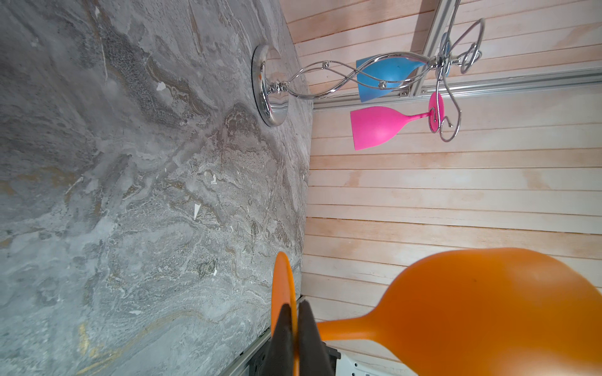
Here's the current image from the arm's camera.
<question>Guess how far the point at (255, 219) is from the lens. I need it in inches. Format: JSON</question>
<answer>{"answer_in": 16.3}</answer>
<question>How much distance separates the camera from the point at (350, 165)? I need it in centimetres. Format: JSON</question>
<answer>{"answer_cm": 84.2}</answer>
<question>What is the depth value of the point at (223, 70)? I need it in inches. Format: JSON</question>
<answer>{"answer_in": 12.2}</answer>
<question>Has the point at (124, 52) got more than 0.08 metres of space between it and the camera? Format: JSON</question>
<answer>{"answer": true}</answer>
